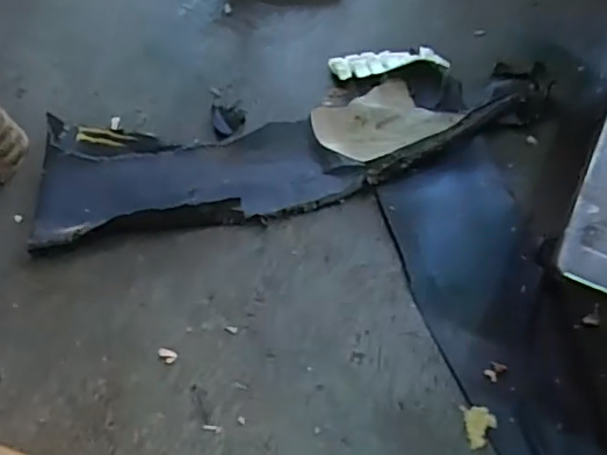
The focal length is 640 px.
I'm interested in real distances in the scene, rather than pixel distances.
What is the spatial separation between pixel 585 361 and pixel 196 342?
339mm

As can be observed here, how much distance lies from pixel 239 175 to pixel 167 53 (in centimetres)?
19.7

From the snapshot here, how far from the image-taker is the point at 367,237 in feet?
2.057

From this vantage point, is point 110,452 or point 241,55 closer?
point 110,452

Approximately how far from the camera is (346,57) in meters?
0.735

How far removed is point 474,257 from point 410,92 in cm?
20.6

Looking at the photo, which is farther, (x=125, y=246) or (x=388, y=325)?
(x=125, y=246)

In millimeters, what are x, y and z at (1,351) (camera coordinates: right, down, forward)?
(-275, 113, 597)

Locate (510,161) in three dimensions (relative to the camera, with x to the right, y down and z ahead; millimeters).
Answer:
(214, -68, 661)

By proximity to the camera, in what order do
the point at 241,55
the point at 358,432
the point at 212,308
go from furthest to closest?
the point at 241,55 → the point at 212,308 → the point at 358,432

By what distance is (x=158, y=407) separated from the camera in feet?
1.847

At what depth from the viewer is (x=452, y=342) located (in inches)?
22.41

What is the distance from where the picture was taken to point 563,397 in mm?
533

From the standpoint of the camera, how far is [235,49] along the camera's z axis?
764 millimetres

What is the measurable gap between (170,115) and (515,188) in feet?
1.237

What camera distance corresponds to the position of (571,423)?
1.710ft

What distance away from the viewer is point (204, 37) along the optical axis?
0.773 metres

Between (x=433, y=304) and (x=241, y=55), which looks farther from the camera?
(x=241, y=55)

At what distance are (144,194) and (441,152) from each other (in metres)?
0.304

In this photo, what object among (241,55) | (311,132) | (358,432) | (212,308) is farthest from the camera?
(241,55)

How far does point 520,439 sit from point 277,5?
0.567 meters

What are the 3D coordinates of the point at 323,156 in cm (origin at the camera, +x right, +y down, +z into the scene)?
(2.1, -7.5, 67.4)

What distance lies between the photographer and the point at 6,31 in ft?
2.628
